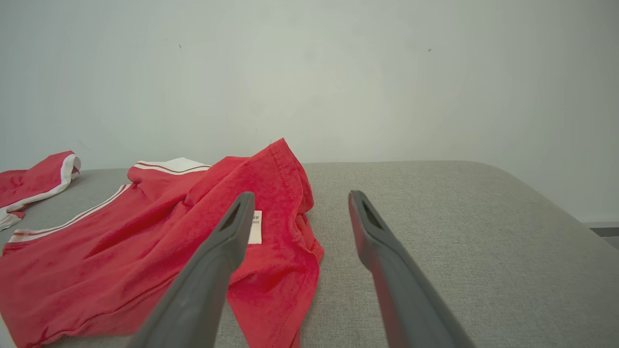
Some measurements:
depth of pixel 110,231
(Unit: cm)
27.3 centimetres
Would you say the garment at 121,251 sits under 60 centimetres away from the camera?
yes
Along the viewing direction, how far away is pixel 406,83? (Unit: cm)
53.2 centimetres
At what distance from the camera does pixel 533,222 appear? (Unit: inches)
11.0 inches
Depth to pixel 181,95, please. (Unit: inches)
23.3 inches
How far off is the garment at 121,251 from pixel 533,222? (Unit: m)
0.489 metres
